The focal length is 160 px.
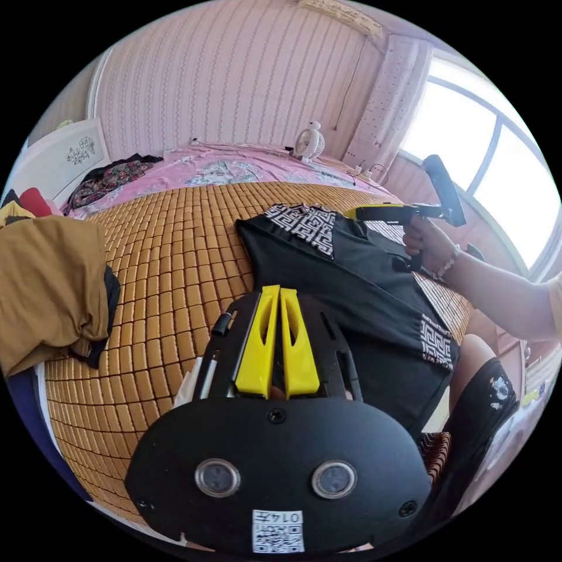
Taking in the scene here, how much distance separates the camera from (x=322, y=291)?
0.968 ft

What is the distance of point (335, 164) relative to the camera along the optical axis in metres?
1.150

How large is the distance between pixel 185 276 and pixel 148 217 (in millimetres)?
272

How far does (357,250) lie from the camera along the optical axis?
40.1cm

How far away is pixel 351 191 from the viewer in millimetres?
763

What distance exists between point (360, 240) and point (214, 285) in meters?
0.399

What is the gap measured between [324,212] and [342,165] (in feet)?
3.798

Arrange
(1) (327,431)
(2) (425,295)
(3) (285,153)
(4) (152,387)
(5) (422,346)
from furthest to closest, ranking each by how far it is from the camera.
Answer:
(3) (285,153) → (2) (425,295) → (5) (422,346) → (4) (152,387) → (1) (327,431)

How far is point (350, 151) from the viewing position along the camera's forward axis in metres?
1.520

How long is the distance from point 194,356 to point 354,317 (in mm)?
259

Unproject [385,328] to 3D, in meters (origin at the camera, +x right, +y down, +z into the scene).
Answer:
(0.190, 0.078, 0.269)

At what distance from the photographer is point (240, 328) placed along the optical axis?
85 mm

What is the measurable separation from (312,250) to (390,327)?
0.232 metres

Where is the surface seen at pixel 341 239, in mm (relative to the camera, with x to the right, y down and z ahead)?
(154, -128, 418)

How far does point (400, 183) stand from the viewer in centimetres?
126.7

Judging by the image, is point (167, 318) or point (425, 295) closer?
point (167, 318)

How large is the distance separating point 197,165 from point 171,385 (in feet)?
3.079

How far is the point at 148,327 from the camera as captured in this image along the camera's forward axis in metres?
0.194

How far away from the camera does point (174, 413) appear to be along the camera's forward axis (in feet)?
0.137

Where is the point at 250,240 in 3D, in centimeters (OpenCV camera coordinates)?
(-7.1, -9.8, 33.6)

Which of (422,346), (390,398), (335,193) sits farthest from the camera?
(335,193)

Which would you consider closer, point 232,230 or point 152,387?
point 152,387

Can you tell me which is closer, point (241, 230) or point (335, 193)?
point (241, 230)
